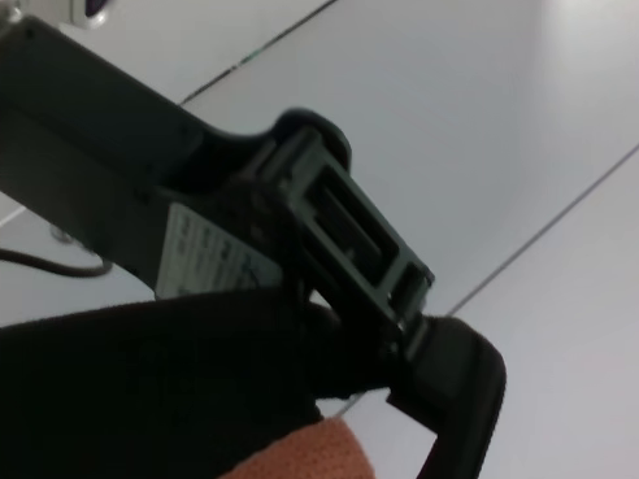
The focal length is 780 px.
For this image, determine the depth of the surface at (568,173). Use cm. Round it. Approx. 66 centimetres
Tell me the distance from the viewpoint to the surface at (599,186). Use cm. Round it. Approx. 65 centimetres
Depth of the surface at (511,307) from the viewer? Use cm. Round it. Approx. 59 centimetres
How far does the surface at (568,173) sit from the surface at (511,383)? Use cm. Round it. Approx. 21 centimetres
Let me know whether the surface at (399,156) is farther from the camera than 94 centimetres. No
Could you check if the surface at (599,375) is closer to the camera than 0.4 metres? No
